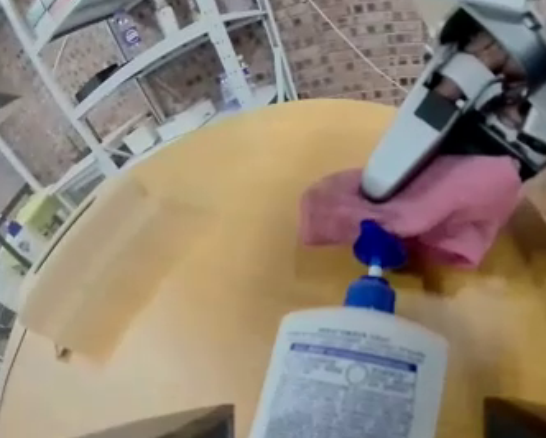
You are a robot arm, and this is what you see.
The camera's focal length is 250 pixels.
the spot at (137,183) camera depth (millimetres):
340
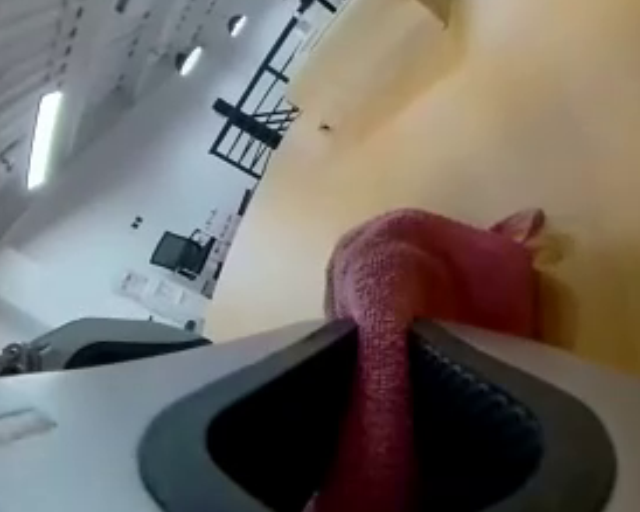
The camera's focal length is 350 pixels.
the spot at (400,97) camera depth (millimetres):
280
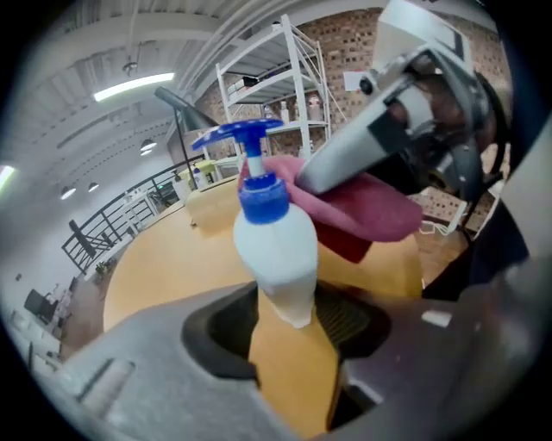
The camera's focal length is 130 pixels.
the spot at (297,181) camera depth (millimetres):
92
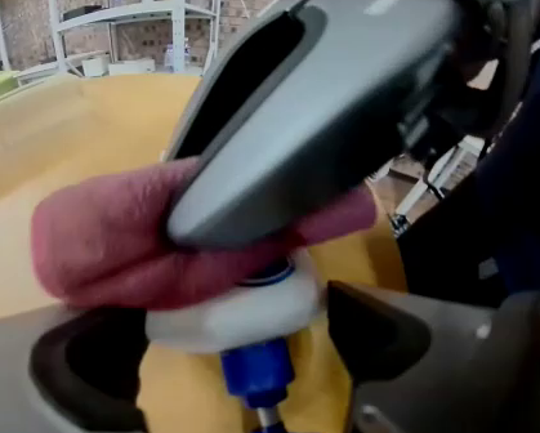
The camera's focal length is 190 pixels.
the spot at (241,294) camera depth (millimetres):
77
